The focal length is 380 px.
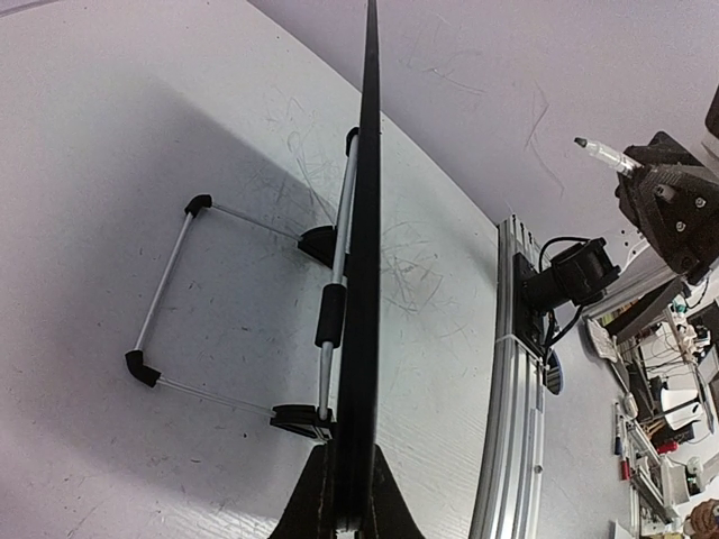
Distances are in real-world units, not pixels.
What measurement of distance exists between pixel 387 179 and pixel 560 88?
1.136ft

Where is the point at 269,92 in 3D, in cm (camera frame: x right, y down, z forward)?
(-10.1, -21.2, 43.9)

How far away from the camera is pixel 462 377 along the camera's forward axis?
1.307 ft

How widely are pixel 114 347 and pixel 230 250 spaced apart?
12.2 centimetres

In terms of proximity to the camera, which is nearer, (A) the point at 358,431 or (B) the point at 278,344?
(A) the point at 358,431

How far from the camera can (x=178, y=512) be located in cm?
17.5

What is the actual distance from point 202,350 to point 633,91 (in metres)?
0.709

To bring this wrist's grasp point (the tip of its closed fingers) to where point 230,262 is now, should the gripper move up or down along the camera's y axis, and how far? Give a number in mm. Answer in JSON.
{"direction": "up", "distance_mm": 52}

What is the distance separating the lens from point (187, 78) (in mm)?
359

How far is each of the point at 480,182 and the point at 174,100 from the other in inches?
21.03

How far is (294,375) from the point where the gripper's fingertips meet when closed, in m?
0.190

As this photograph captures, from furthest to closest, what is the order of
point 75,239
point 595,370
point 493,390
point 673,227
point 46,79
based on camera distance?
point 595,370
point 493,390
point 46,79
point 75,239
point 673,227

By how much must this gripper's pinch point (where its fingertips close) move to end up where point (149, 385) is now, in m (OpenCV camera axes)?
(-0.121, 0.023, 0.109)

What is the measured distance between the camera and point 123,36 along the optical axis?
1.074 feet

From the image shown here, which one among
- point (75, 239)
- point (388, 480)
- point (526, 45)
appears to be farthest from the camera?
point (526, 45)

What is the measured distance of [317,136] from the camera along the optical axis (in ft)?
1.487

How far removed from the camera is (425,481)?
0.296 meters

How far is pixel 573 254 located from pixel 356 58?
0.470 meters

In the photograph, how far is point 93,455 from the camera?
0.533 ft

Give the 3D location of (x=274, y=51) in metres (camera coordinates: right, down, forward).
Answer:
(-0.112, -0.315, 0.503)

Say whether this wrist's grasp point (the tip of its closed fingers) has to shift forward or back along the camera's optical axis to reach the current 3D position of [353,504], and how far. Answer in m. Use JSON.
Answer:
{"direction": "back", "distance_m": 0.026}

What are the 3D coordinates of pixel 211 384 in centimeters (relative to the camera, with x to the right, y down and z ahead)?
(-9.1, 8.0, 23.2)

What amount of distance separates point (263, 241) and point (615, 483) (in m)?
0.747

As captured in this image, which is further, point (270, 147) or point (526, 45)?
point (526, 45)

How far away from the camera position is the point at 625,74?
1.522 feet

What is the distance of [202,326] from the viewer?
0.817ft

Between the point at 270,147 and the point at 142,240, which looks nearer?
the point at 142,240
